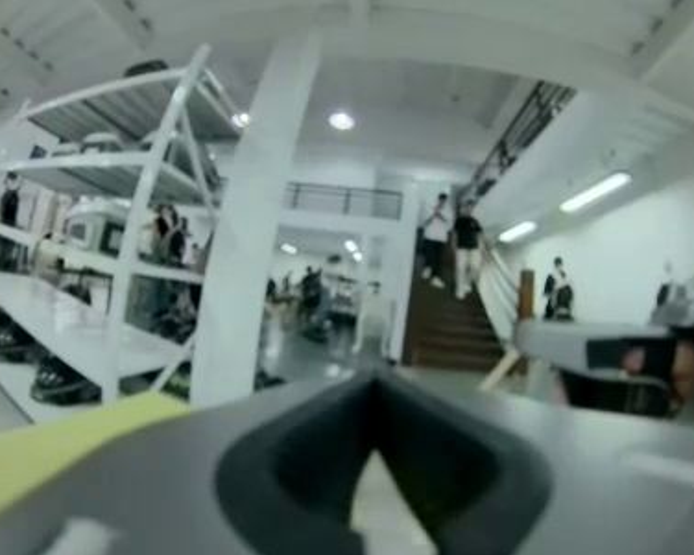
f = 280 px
**Question:** I want to know how far the point at (x=582, y=93) is from the camera. In m, please. Number only.
**Answer:** 1.61

**Question:** I want to know how far the point at (x=301, y=249) is from the camera. In m, please. Number only.
**Answer:** 7.15

**Question:** I want to know how far the point at (x=582, y=255) is from the camera. In m, please. Number only.
**Answer:** 3.38

**Question:** I want to know how far the point at (x=464, y=310) is from the camera. In m, please. Number only.
**Answer:** 3.76

